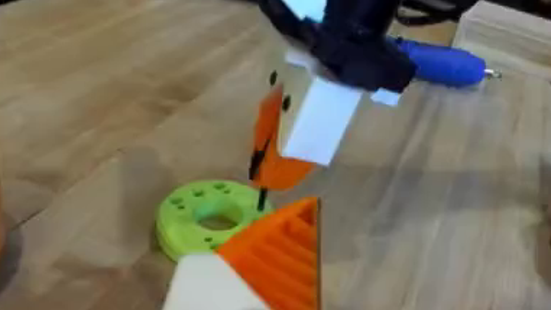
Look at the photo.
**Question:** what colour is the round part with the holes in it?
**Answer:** Bright lime green

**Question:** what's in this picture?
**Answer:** A wrist-camera view of a robot gripper with orange and white parts over a round part with holes on a wooden surface.

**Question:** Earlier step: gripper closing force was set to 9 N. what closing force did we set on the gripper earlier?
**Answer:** The gripper closing force was set to 9 N.

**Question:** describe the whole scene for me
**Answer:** A light wood-grain surface fills most of the view, with a green ring-shaped part lying on it near the gripper's orange and white pieces. A dark and white mechanism comes in from the top, and a blue tool-like object with a metal tip lies behind it at the upper right. The image is a bit blurry.

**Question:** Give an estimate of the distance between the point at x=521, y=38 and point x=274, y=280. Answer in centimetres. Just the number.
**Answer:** 76.4

